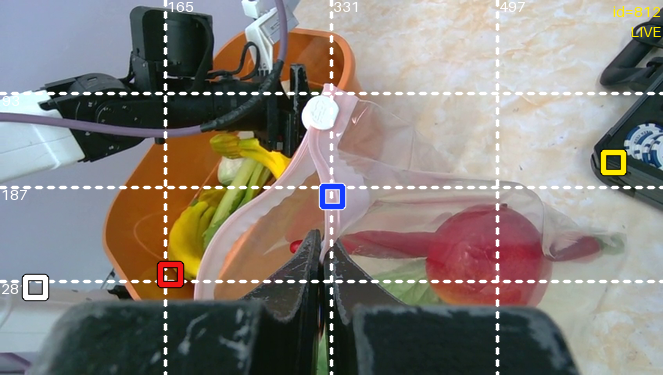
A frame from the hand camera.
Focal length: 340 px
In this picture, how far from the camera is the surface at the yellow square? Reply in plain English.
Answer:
The surface at the yellow square is at a depth of 311 mm.
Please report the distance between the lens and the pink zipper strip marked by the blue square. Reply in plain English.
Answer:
The pink zipper strip marked by the blue square is at a depth of 136 mm.
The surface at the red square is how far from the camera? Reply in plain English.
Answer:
The camera sees the surface at the red square at a depth of 469 mm.
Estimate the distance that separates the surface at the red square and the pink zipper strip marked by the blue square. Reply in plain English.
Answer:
The pink zipper strip marked by the blue square lies at a distance from the surface at the red square of about 418 mm.
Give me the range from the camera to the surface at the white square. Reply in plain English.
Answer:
The distance between the camera and the surface at the white square comes out to 356 mm.
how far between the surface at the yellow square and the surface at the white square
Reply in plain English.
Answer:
The straight-line distance between the surface at the yellow square and the surface at the white square is 594 mm.
